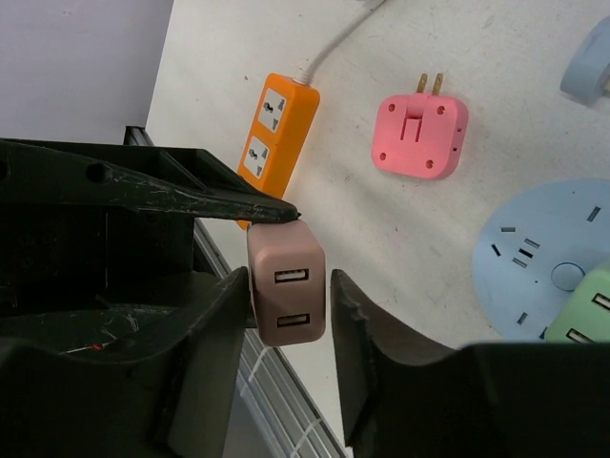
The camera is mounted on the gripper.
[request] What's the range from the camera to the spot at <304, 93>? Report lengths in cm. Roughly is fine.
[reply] About 34 cm
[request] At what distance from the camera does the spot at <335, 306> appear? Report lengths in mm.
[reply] About 116 mm
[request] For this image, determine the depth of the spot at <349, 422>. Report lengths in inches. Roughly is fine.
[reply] About 3 in
